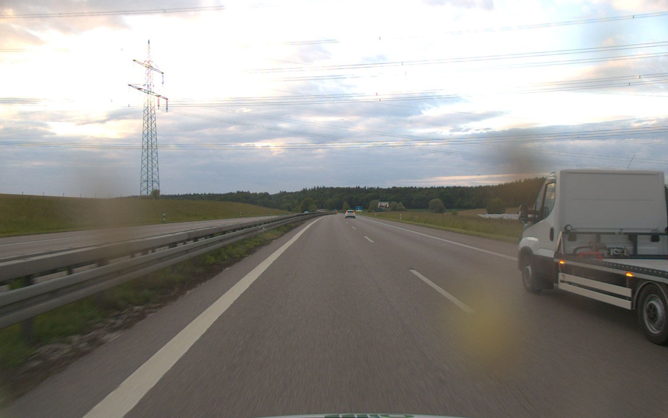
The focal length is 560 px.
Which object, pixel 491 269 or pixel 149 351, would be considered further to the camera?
pixel 491 269

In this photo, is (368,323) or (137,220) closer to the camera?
(368,323)

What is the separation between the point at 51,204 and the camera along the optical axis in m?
56.7

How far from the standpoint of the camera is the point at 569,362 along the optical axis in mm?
5640

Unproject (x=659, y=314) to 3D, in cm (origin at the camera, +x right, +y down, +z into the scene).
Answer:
(374, 120, 656)

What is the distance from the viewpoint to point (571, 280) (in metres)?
8.94

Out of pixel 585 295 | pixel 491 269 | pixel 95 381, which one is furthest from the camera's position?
pixel 491 269

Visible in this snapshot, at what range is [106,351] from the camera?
5.92 meters

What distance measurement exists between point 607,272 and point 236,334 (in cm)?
513

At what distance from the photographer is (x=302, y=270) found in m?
13.7

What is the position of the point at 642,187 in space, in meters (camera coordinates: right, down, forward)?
(4.44, -0.25, 8.23)

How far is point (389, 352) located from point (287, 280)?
6109 mm

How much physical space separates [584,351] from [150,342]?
4822mm

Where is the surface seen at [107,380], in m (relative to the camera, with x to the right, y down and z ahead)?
(-2.04, 1.46, 4.94)

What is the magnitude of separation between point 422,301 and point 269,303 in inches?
99.4

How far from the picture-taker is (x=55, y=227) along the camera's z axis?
137 ft

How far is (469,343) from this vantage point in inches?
256

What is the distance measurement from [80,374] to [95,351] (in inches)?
33.9

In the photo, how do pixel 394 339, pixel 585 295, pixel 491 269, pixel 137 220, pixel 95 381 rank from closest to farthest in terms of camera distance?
pixel 95 381 < pixel 394 339 < pixel 585 295 < pixel 491 269 < pixel 137 220

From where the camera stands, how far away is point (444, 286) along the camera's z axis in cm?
1109

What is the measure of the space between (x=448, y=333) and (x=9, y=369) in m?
4.73

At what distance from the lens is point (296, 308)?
335 inches

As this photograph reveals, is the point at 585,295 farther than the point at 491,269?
No
